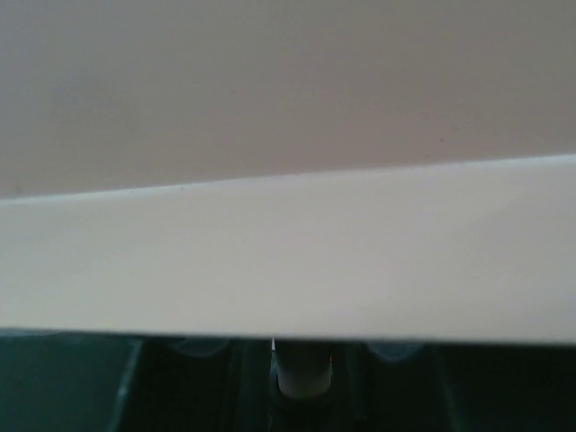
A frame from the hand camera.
Operator: How far off is the spot at pixel (74, 384) from whoever took this picture?
(a) 3 centimetres
(b) 6 centimetres
Robot: (a) 3 centimetres
Operator: Estimate the distance from the camera to the spot at pixel (90, 372).
(a) 2 centimetres
(b) 3 centimetres
(c) 1 centimetre
Robot: (b) 3 centimetres
Operator: How much distance separates the camera from the spot at pixel (152, 355)?
(a) 6 centimetres
(b) 13 centimetres
(c) 3 centimetres
(d) 2 centimetres
Robot: (c) 3 centimetres
Operator: Work out how far the spot at pixel (116, 373) is from the camera's viewpoint.
(a) 3 centimetres
(b) 2 centimetres
Robot: (a) 3 centimetres
Operator: For this image, determine the depth of the spot at pixel (135, 377).
(a) 11 centimetres
(b) 19 centimetres
(c) 3 centimetres
(d) 6 centimetres
Robot: (c) 3 centimetres
